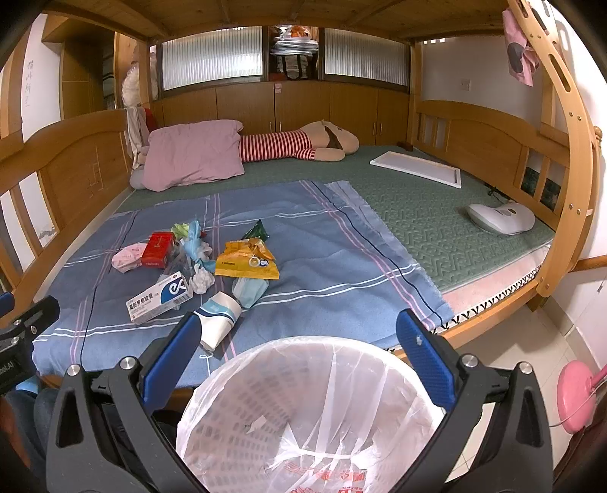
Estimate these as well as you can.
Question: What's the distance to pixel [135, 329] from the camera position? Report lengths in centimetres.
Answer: ~33 centimetres

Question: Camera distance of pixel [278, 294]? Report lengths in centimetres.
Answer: ~42 centimetres

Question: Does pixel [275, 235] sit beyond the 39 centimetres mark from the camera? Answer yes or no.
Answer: Yes

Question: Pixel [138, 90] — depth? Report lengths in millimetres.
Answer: ~1018 millimetres

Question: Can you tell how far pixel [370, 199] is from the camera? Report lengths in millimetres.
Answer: ~767 millimetres

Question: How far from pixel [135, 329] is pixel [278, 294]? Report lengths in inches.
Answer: ~11 inches

